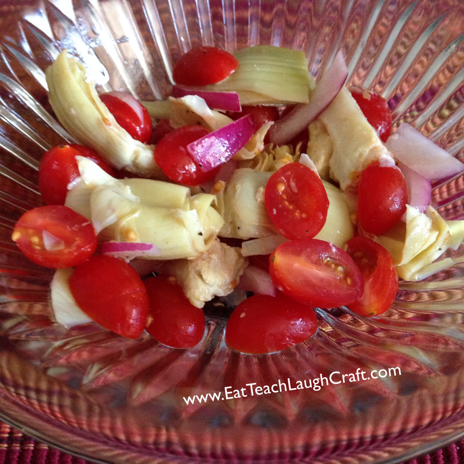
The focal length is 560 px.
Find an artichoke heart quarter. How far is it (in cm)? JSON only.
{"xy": [94, 119], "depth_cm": 15.5}
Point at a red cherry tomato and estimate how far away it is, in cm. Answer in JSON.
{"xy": [269, 324], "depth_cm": 15.1}
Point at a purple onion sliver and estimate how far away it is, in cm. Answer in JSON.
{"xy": [313, 103], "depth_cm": 17.3}
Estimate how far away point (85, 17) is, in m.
0.188
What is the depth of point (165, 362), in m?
0.150
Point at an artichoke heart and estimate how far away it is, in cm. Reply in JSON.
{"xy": [147, 212], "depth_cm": 14.8}
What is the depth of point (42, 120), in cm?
17.4
